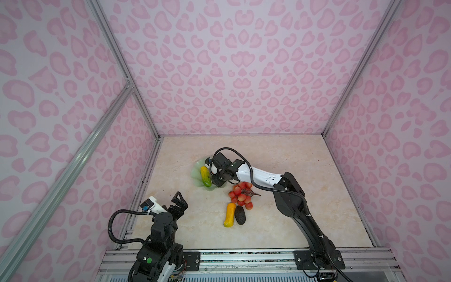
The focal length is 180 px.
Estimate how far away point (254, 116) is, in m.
1.16
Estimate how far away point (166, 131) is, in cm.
125.1
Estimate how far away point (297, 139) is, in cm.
121.4
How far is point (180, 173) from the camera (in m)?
1.05
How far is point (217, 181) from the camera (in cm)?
85.8
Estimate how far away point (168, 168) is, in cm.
106.3
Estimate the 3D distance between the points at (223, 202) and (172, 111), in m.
0.65
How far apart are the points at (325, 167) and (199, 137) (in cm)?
83.8
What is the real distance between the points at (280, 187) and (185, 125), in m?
0.85
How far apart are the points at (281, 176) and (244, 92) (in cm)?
61.5
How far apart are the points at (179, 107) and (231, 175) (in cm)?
62.3
